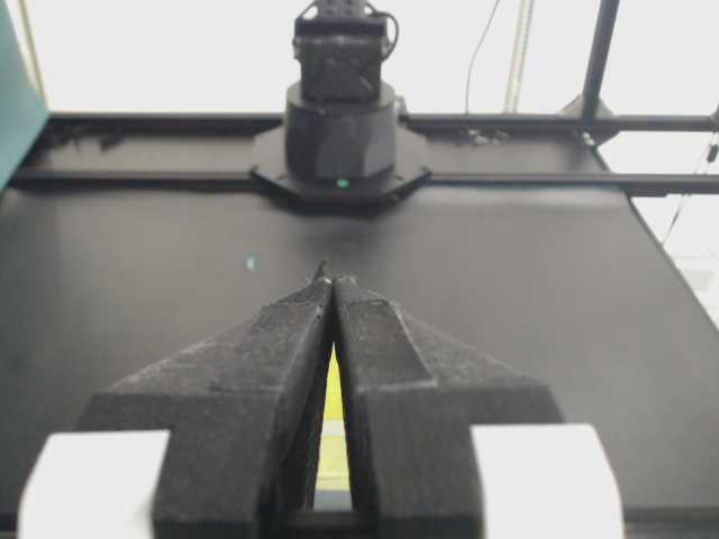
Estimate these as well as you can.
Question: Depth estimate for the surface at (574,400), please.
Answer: About 51.2cm.

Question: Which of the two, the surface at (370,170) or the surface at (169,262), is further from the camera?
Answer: My answer is the surface at (370,170).

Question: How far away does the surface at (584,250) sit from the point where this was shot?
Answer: Around 69.8cm.

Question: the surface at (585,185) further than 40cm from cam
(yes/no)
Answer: yes

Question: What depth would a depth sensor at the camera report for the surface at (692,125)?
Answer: About 99.8cm.

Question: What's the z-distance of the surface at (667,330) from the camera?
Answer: The camera is 58.7cm from the surface at (667,330).

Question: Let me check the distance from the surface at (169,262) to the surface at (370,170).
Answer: approx 23.8cm

